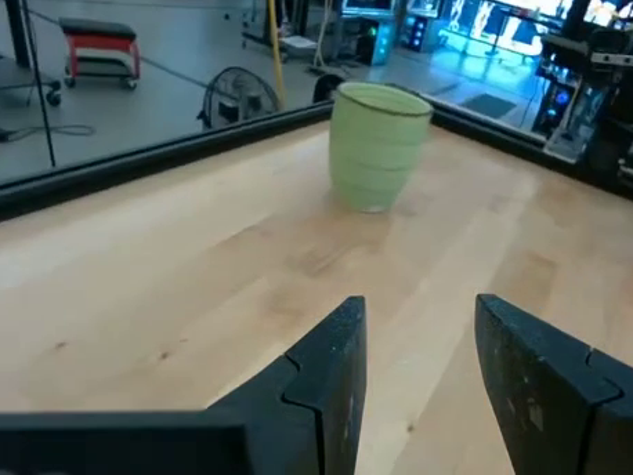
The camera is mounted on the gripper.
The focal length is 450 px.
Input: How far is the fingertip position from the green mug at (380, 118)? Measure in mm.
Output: Approximately 281 mm.
